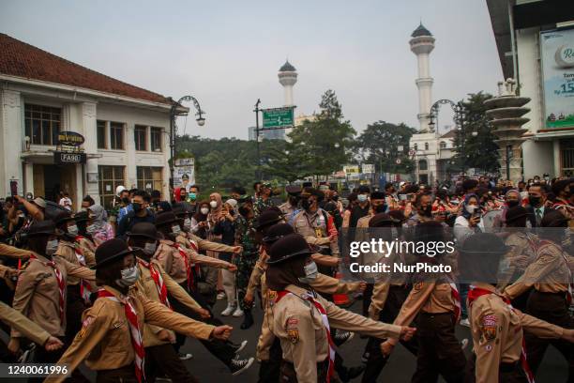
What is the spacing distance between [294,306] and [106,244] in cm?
152

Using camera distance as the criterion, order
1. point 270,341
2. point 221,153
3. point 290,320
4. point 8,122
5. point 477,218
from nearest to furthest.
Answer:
point 290,320 → point 270,341 → point 477,218 → point 8,122 → point 221,153

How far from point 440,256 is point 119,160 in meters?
27.2

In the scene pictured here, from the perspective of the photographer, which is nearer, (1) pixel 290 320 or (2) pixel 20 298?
(1) pixel 290 320

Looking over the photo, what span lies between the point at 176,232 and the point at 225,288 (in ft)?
8.12

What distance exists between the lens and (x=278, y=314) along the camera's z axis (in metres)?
3.31

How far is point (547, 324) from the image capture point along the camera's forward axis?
11.9 feet

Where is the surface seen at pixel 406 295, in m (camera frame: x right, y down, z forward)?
(1.26, 1.09, 5.04)

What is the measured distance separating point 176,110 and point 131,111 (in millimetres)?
2866

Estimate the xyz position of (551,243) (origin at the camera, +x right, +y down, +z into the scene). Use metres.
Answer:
(2.40, 0.47, 4.34)

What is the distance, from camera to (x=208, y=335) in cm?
348

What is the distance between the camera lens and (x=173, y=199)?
1708cm

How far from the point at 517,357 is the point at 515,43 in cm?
3633

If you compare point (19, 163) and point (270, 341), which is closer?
point (270, 341)

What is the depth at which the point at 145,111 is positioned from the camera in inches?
1193

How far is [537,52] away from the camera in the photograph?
1245 inches

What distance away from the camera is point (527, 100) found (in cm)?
2314

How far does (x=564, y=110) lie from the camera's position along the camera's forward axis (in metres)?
30.5

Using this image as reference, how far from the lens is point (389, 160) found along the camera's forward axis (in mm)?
77250

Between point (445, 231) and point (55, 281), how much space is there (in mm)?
3975

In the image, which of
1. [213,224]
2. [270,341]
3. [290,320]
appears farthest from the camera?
[213,224]

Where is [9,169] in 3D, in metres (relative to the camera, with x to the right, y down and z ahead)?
(-13.08, -1.04, 22.55)

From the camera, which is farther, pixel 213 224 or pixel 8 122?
pixel 8 122
